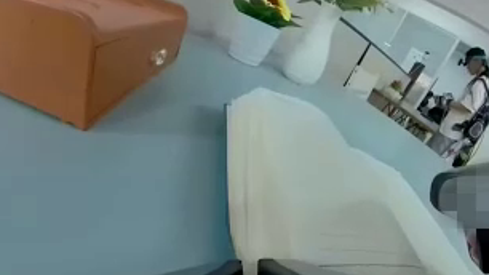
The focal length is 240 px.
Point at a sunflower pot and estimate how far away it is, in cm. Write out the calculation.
Pixel: (253, 37)
Opposite edges: (233, 33), (269, 49)
Apparent size = sqrt((269 - 233)^2 + (49 - 33)^2) = 39 px
Physical size: about 8.7 cm
Depth = focal length * physical size / apparent size = 240 * 8.7 / 39 = 53.5 cm
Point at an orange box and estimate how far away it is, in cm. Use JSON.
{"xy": [61, 48], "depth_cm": 13.1}
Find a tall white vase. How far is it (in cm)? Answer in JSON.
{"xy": [307, 63], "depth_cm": 55.3}
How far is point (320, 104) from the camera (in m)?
0.499
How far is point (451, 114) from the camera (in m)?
1.914
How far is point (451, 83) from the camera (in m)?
2.805
